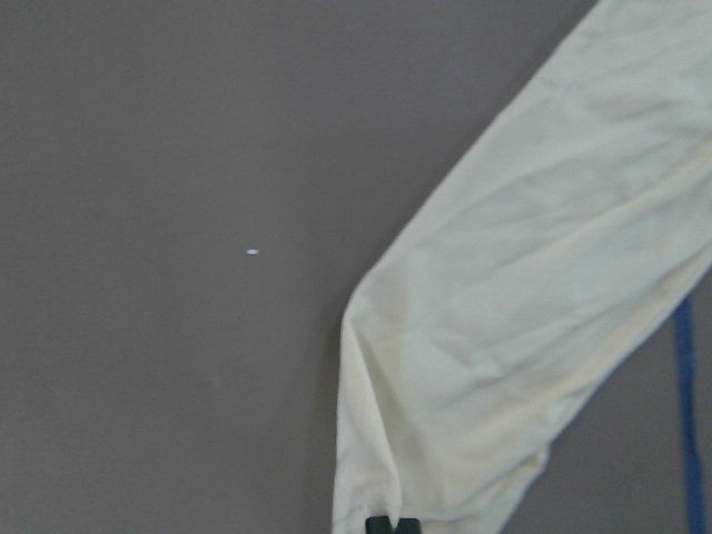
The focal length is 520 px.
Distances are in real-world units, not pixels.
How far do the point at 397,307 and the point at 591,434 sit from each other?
0.102m

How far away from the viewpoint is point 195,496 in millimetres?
172

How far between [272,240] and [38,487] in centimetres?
10.6

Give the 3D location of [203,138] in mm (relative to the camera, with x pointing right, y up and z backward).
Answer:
(-51, 44, -172)

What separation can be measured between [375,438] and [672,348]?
144 mm

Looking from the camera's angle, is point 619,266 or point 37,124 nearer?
point 37,124

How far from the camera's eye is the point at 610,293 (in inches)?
8.30

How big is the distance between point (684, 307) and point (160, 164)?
8.67 inches

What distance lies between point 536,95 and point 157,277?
0.155 meters

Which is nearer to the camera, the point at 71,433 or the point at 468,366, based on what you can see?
the point at 71,433

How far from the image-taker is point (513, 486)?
198 millimetres

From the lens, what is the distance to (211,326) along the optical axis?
0.570ft

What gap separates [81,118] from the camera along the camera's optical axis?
0.163 metres

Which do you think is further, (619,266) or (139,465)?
(619,266)

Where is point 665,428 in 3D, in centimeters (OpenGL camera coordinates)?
(13.5, -6.9, -22.4)

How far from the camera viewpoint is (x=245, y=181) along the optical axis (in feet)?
0.577

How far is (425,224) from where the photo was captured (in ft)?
0.623

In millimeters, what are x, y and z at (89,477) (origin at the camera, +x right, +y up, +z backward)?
(-85, -66, -164)

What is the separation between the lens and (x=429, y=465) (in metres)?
0.190

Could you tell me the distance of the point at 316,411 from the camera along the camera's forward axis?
0.182 m
